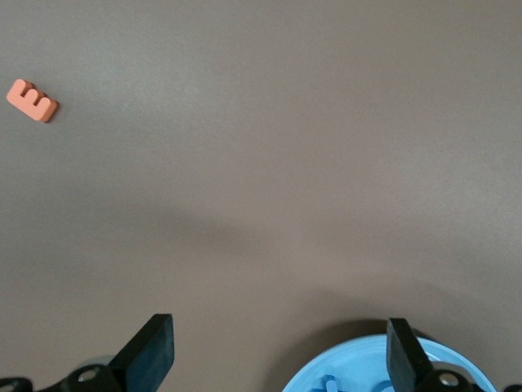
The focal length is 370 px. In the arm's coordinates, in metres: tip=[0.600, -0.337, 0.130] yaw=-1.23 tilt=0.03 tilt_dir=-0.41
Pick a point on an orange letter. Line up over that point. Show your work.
Orange letter: at (23, 96)
Spot straight below the gripper: (288, 262)
Gap right in the picture: about -0.203 m
Gap up in the picture: about 0.136 m
Picture right, in the arm's axes = (cos(yaw), sin(yaw)) = (cos(-1.23), sin(-1.23)) = (0.334, -0.942)
Picture up, in the arm's axes = (-sin(yaw), cos(yaw)) = (0.942, 0.334)
Move = gap right * picture right + gap up * picture up = -0.203 * (0.334, -0.942) + 0.136 * (0.942, 0.334) = (0.060, 0.237) m
Target = tip + move = (0.600, -0.337) + (0.060, 0.237) = (0.660, -0.100) m
Length of the move = sqrt(0.060^2 + 0.237^2) = 0.244 m
Lined up to begin with (within 0.02 m)? 0.244 >= 0.02, so no
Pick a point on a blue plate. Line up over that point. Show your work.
Blue plate: at (343, 383)
Spot straight below the gripper: (288, 262)
Gap right in the picture: about 0.044 m
Gap up in the picture: about -0.105 m
Picture right, in the arm's axes = (cos(yaw), sin(yaw)) = (cos(-1.23), sin(-1.23)) = (0.334, -0.942)
Picture up, in the arm's axes = (-sin(yaw), cos(yaw)) = (0.942, 0.334)
Move = gap right * picture right + gap up * picture up = 0.044 * (0.334, -0.942) + (-0.105) * (0.942, 0.334) = (-0.084, -0.077) m
Target = tip + move = (0.600, -0.337) + (-0.084, -0.077) = (0.516, -0.414) m
Length of the move = sqrt((-0.084)^2 + (-0.077)^2) = 0.114 m
Lined up to begin with (within 0.02 m)? 0.114 >= 0.02, so no
